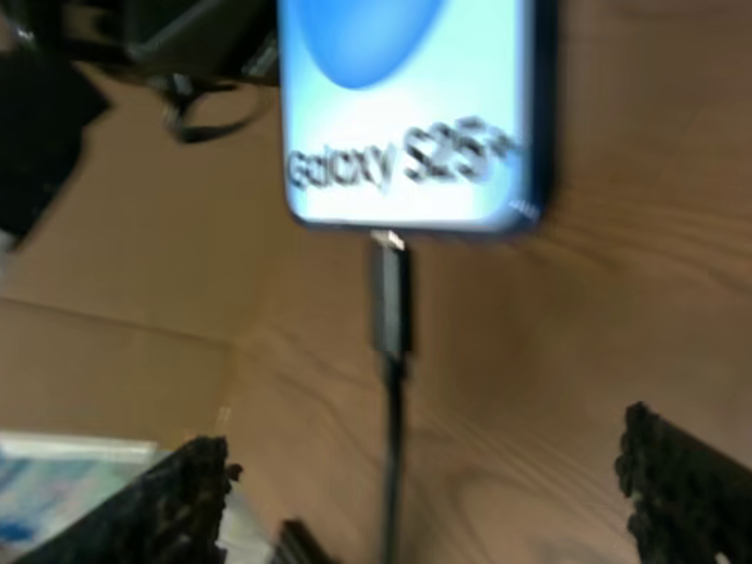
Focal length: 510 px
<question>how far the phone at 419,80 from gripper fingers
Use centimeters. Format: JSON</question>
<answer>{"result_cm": 6.8}</answer>
